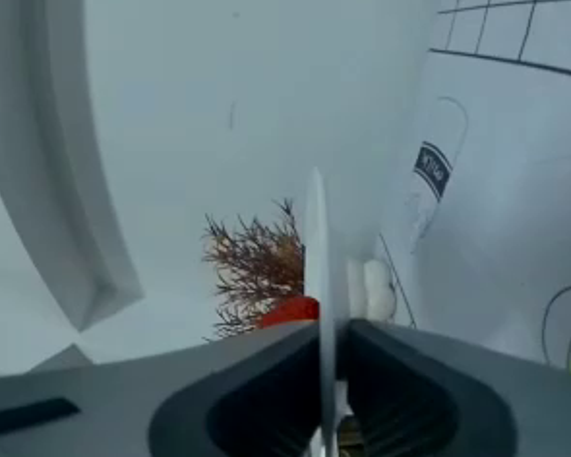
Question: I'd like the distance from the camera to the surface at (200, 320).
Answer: 81.0 centimetres

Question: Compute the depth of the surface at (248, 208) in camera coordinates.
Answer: 60.3 centimetres

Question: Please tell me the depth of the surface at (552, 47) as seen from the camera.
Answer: 11.5 centimetres

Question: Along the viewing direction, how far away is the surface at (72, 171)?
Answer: 58.7 centimetres

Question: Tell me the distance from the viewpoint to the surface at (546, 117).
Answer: 13.0 centimetres

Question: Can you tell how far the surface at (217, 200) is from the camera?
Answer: 59.8 centimetres

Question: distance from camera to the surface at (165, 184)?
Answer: 58.6 centimetres

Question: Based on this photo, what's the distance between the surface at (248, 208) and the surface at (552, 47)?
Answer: 55.1 centimetres

